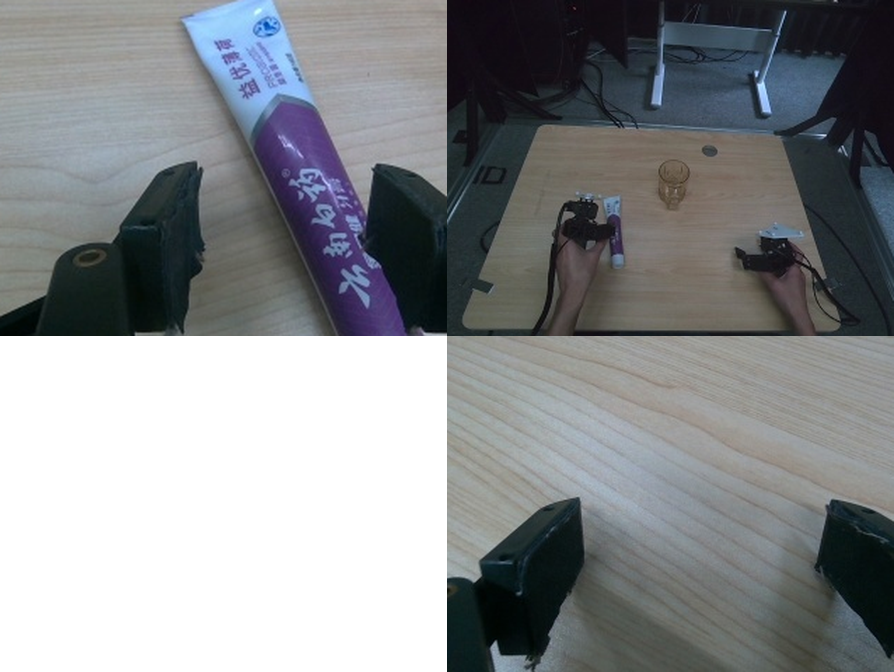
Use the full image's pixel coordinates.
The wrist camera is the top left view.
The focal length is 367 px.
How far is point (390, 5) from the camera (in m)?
0.201
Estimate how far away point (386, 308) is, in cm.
12.7
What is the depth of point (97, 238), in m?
0.151
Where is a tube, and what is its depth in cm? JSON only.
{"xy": [307, 188], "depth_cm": 14.0}
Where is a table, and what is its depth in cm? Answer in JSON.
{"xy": [19, 87], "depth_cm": 16.5}
